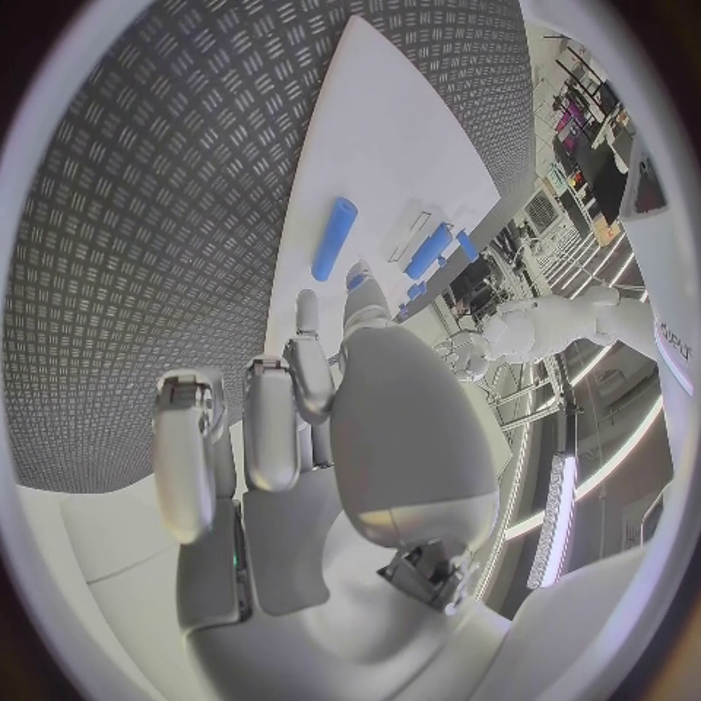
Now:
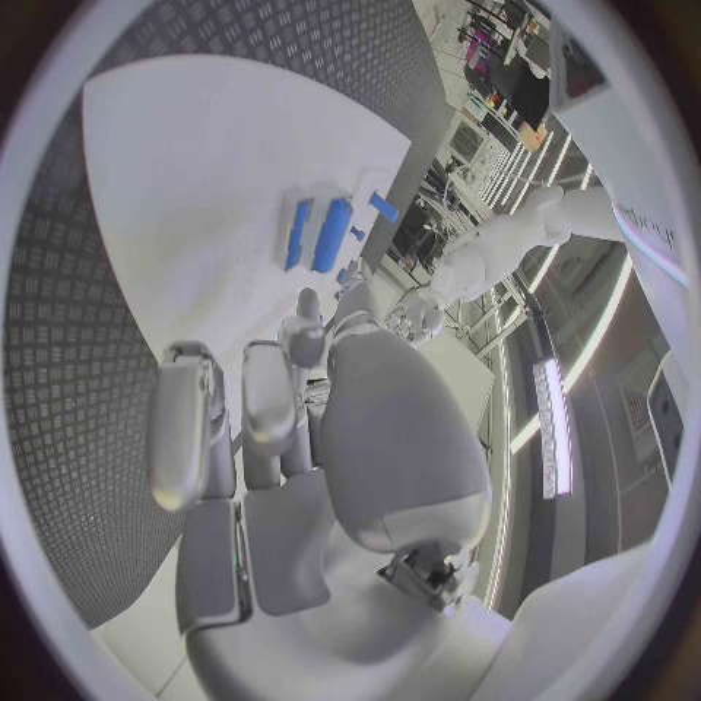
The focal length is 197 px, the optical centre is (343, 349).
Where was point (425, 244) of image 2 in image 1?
[480, 297]
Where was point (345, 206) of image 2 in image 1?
[446, 231]
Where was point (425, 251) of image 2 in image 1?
[478, 304]
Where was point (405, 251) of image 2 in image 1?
[459, 298]
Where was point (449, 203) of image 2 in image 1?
[515, 266]
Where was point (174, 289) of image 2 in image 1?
[319, 222]
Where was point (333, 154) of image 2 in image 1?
[450, 185]
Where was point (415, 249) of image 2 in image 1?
[469, 298]
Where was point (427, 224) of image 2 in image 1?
[487, 278]
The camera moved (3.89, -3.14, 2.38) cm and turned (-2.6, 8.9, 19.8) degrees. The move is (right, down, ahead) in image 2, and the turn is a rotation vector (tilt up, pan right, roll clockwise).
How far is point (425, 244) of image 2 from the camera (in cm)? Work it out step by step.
Same point in image 1: (480, 297)
Lens distortion: too large to triangulate
Depth ≈ 188.7 cm
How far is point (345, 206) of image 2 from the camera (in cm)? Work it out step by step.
Same point in image 1: (446, 231)
Lens distortion: too large to triangulate
Depth ≈ 15.5 cm
